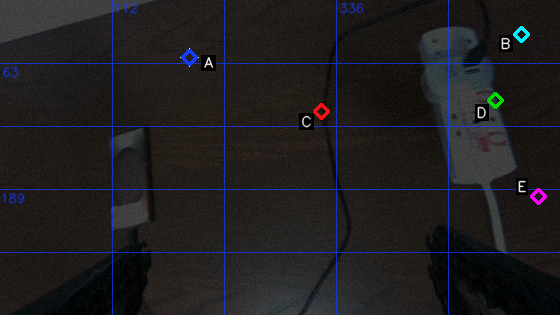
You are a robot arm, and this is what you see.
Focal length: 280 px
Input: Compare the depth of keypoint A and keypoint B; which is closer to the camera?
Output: Keypoint B.
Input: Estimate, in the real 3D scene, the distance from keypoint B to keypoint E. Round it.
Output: Roughly 0.21 m.
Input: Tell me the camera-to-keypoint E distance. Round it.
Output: Roughly 0.32 m.
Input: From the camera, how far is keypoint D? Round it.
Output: Roughly 0.36 m.
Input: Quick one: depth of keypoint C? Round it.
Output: Roughly 0.41 m.
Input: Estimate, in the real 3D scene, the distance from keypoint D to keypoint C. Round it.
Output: Roughly 0.22 m.
